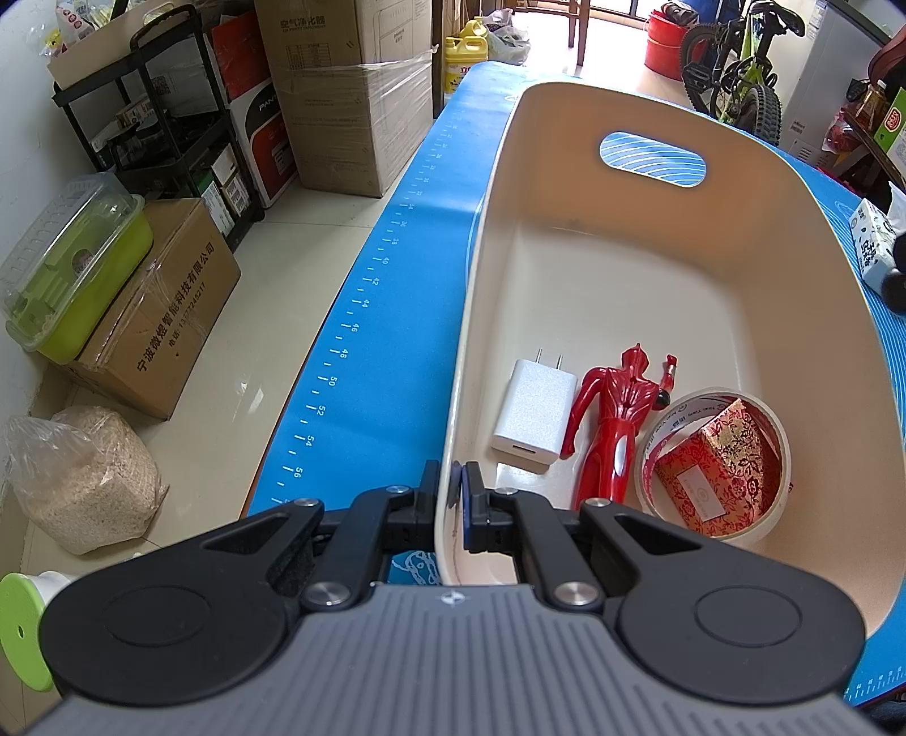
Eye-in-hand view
Query: Turn the picture upside down. Is the tape roll located at (702, 405) now to the right or left of the white charger located at (530, 430)?
Result: left
Query: If the white charger located at (530, 430) got shoved toward the tape roll located at (702, 405), would it move to the right from the camera's view?
Result: yes
Query: Turning the picture 90 degrees clockwise into portrait, which half would hold the small red patterned box located at (722, 476), the bottom or top?
Result: bottom
Query: Would nudging the camera leftward bring the small red patterned box located at (722, 476) closer to the middle of the view?
Result: no
